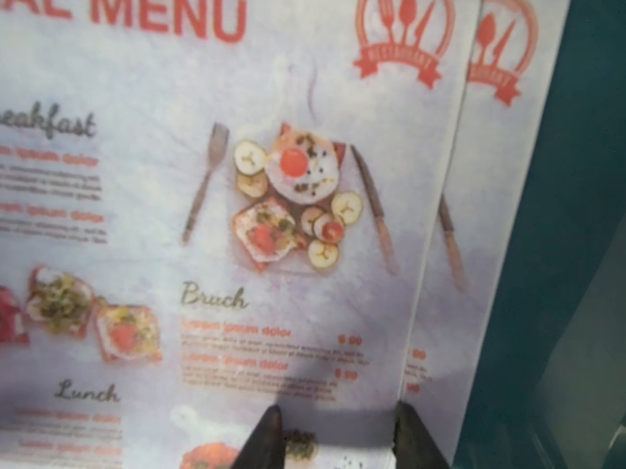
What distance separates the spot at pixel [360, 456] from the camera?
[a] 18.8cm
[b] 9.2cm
b

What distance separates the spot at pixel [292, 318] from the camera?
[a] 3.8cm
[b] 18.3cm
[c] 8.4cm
c

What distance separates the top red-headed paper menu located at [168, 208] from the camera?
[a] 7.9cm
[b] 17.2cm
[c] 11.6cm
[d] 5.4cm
a

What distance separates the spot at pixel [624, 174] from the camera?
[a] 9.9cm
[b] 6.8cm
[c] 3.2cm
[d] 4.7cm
b

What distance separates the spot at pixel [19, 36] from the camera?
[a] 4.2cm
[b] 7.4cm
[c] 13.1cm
b

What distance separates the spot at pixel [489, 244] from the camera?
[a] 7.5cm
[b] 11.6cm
a

